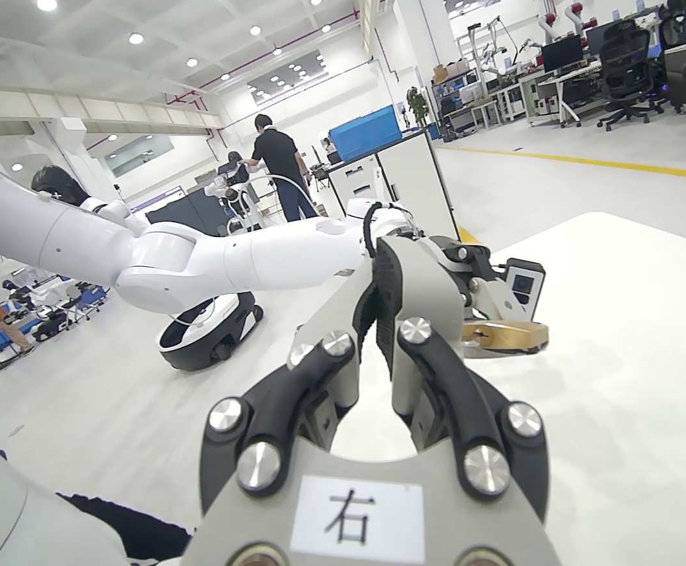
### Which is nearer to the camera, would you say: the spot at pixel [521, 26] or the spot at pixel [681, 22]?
The spot at pixel [681, 22].

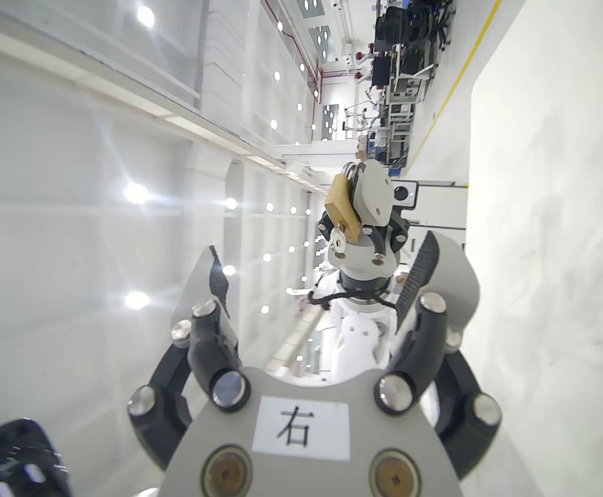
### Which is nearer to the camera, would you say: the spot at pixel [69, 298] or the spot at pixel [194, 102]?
The spot at pixel [69, 298].

